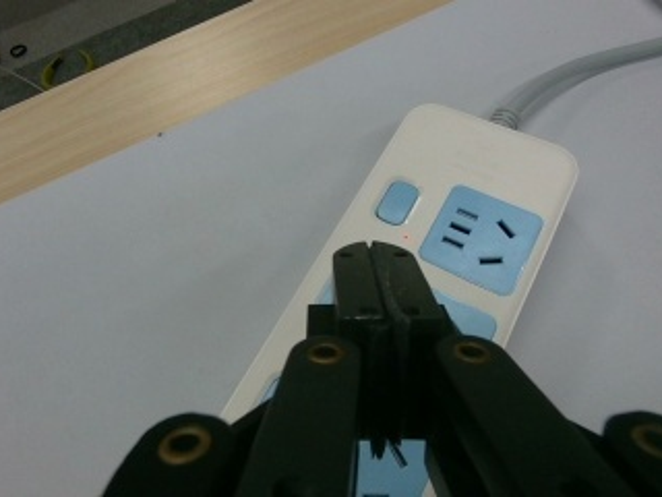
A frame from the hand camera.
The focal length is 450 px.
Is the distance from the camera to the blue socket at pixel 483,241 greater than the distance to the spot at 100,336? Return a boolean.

false

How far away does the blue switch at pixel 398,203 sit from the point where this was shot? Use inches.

6.7 inches

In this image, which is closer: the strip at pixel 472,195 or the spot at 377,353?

the spot at 377,353

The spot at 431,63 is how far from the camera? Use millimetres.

238 millimetres

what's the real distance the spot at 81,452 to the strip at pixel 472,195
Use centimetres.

18.0 centimetres

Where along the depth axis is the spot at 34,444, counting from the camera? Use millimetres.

176 millimetres

